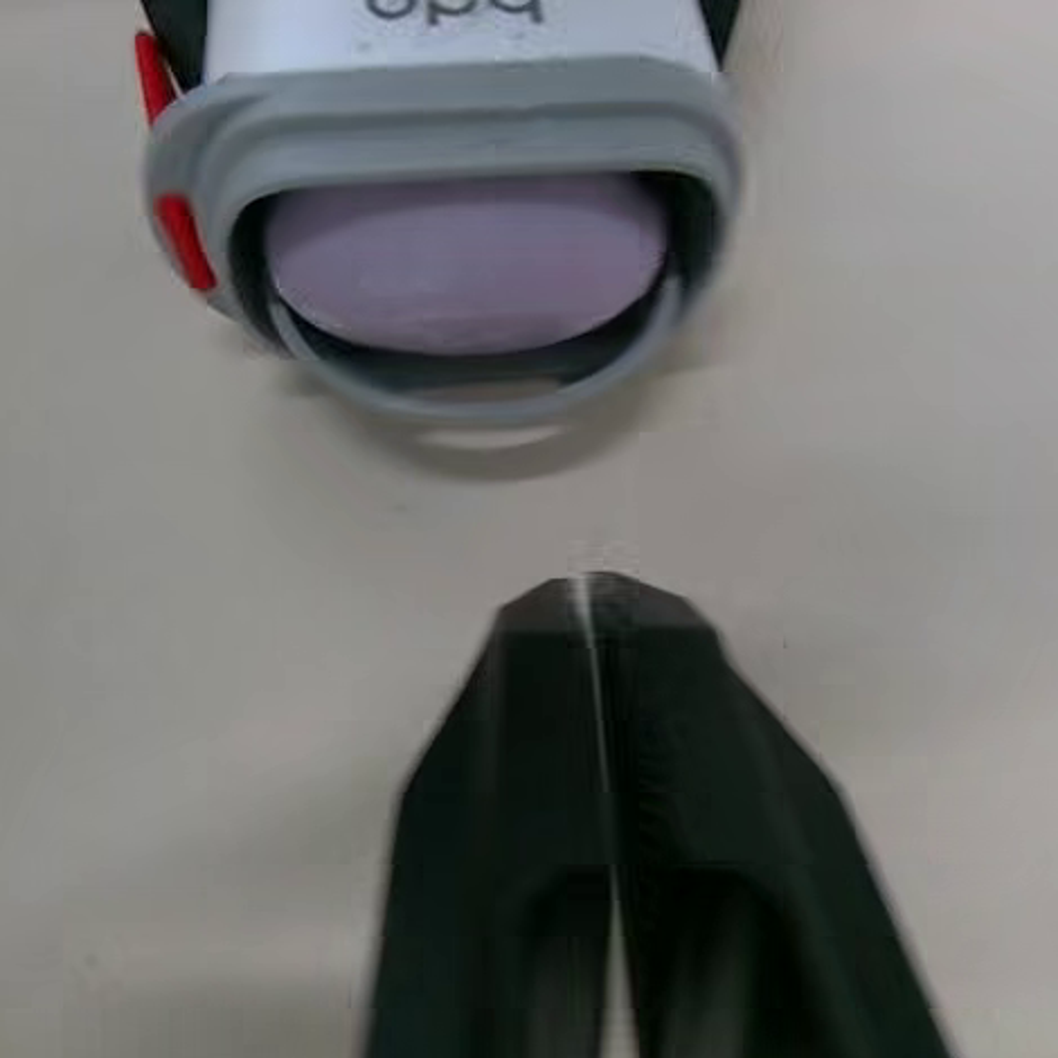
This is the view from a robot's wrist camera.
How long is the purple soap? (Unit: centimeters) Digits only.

4.7

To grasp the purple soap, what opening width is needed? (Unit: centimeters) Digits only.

2.0

